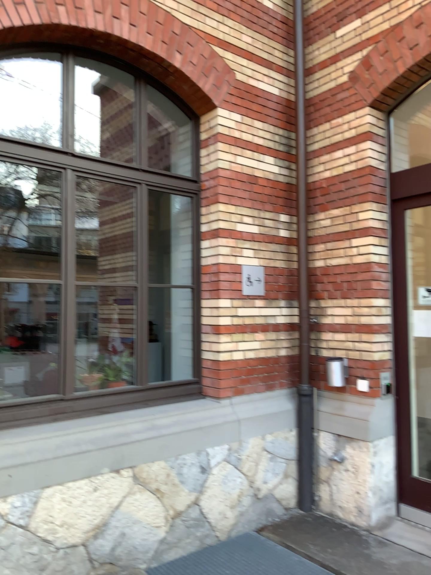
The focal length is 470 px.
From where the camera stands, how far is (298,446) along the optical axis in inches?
160

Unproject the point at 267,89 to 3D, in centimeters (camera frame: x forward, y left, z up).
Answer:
(420, -47, 169)

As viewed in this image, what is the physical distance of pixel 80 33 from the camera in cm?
316

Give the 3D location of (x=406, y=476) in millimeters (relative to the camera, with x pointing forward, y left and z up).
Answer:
(3807, -1538, -1563)

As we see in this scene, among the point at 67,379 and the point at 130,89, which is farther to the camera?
the point at 130,89

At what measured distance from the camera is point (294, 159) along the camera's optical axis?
4336 millimetres

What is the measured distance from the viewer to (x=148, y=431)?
321cm

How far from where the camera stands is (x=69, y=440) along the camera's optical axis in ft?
9.43

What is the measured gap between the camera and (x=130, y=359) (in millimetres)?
3582

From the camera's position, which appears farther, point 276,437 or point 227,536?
point 276,437

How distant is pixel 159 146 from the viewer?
4234 millimetres

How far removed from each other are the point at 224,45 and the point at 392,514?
13.2 ft

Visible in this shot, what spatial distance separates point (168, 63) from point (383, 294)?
2500 mm

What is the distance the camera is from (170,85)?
149 inches

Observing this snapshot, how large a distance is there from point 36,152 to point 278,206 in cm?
209

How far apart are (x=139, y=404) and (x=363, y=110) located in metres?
2.93

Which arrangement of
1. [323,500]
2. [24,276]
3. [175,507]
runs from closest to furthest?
[24,276]
[175,507]
[323,500]

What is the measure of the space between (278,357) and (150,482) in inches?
61.7

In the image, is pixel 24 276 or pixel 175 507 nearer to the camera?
pixel 24 276

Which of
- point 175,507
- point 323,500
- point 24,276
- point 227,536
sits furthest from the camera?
point 323,500

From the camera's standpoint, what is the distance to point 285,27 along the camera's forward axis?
13.9 ft

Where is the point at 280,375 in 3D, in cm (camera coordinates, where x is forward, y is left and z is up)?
(418, -58, -83)

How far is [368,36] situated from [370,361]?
8.68 feet
